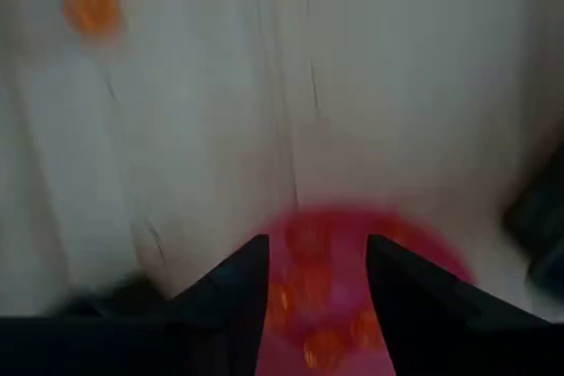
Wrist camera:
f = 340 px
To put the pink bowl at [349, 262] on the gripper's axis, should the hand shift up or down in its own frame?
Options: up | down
down
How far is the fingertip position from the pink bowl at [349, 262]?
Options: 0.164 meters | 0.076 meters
0.076 meters
